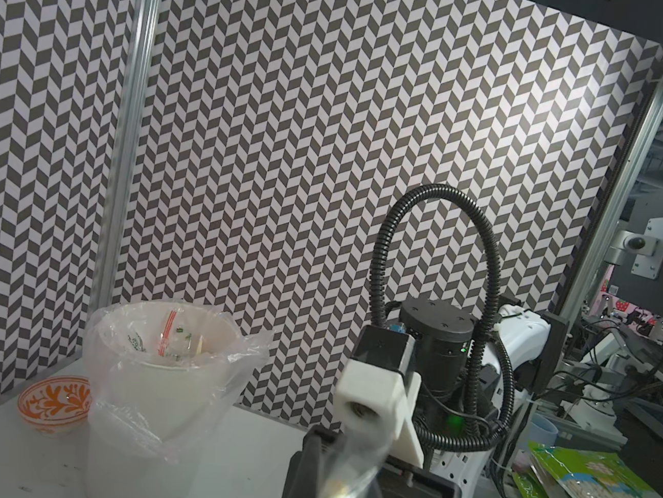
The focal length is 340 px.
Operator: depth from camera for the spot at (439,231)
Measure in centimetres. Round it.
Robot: 73 centimetres.
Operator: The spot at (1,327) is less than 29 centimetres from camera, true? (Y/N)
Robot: N
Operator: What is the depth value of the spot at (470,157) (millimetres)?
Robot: About 702 millimetres from the camera.
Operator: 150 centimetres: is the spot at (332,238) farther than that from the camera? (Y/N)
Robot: N
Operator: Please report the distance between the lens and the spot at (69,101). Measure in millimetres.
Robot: The spot at (69,101) sits about 556 millimetres away.
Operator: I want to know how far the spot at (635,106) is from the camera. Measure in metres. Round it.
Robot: Roughly 0.68 metres from the viewpoint.
